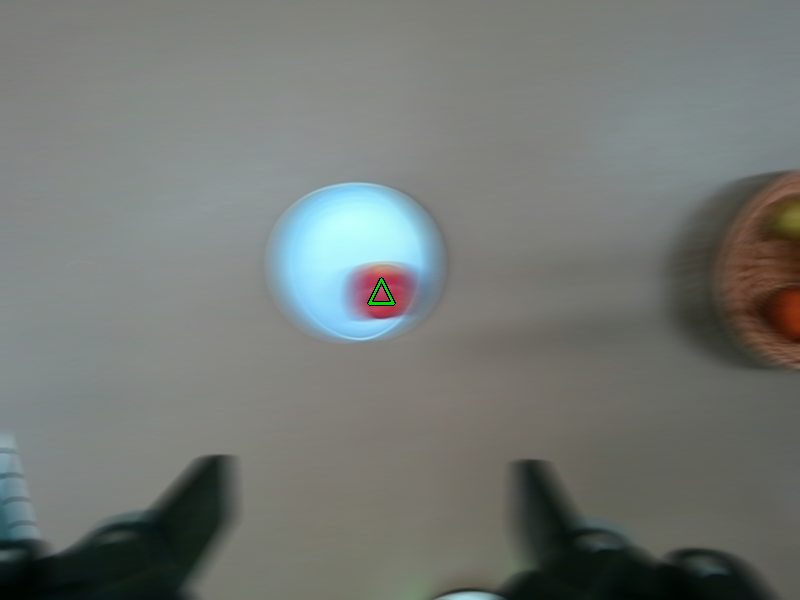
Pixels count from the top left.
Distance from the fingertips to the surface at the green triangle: 42 cm.
